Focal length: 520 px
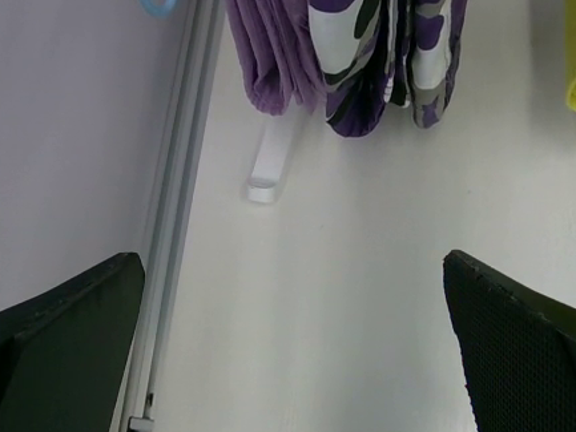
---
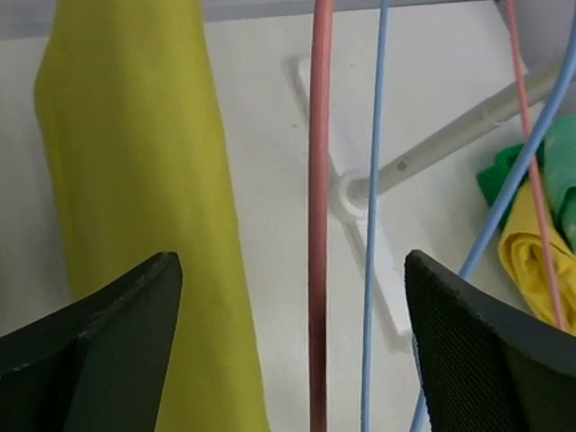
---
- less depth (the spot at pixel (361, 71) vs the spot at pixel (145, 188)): The spot at pixel (145, 188)
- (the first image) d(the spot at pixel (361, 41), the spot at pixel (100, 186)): 30.8 cm
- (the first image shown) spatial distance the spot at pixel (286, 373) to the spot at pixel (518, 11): 41.2 cm
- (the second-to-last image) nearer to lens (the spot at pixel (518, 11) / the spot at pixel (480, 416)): The spot at pixel (480, 416)
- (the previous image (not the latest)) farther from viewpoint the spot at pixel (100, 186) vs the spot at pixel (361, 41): The spot at pixel (100, 186)
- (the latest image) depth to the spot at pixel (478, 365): 8.9 cm
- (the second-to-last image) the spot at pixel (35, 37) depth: 39.8 cm
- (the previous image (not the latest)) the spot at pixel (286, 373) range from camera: 45.7 cm
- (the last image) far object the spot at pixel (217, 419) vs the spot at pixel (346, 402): The spot at pixel (346, 402)
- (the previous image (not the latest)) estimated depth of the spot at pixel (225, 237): 50.9 cm
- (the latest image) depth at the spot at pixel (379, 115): 37.9 cm
